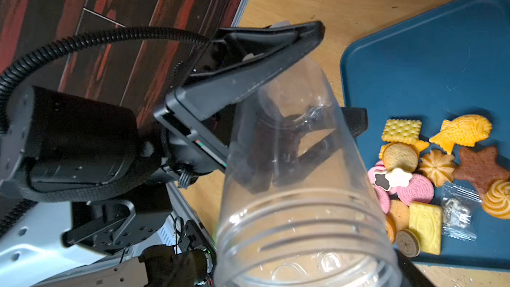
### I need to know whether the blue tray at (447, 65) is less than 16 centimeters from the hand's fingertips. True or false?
false

